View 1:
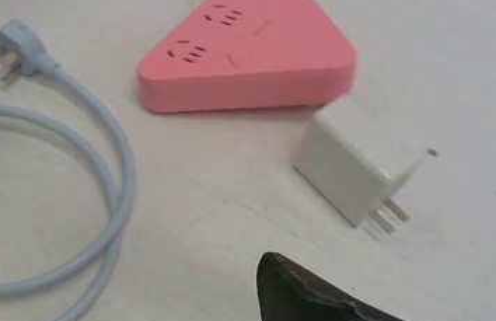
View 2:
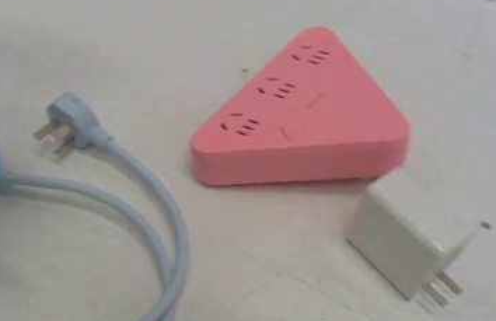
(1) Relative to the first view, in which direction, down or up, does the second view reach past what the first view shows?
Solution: up
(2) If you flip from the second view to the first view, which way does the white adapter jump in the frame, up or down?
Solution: up
